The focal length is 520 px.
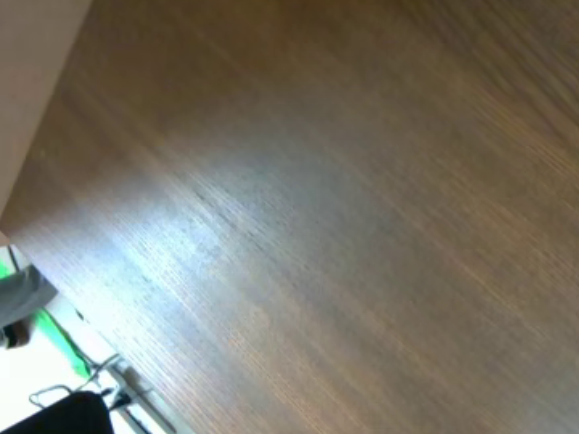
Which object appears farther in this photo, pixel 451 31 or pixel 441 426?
pixel 441 426

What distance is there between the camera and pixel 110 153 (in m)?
0.47

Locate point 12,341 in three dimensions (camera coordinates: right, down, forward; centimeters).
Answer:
(-92.2, 42.2, 190.6)

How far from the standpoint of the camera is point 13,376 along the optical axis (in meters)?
2.02

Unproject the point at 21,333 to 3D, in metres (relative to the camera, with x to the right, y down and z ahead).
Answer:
(-0.899, 0.399, 1.922)

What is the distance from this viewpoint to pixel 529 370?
0.32 meters

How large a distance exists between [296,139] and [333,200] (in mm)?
51

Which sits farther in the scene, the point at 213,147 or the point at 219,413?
the point at 219,413

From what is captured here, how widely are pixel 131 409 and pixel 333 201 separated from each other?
1644 millimetres

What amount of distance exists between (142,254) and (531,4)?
0.36 meters

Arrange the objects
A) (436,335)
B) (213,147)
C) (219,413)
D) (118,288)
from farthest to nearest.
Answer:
(118,288) → (219,413) → (213,147) → (436,335)

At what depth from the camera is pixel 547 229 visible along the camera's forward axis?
0.30 metres

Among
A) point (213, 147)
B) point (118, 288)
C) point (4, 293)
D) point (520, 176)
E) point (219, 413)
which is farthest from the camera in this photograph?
point (4, 293)

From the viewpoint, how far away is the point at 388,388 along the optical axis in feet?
1.24

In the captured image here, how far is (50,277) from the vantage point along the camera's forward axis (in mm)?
539

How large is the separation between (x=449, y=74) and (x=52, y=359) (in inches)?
74.96

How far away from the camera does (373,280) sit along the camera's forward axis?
1.209 ft

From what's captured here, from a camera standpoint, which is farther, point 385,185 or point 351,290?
point 351,290

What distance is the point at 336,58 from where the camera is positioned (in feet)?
1.17

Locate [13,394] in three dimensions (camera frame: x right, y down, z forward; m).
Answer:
(-0.984, 0.645, 2.037)

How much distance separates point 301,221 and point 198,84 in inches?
5.18

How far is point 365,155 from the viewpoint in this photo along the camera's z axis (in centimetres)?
35.7

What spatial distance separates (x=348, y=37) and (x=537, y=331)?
23.1 centimetres
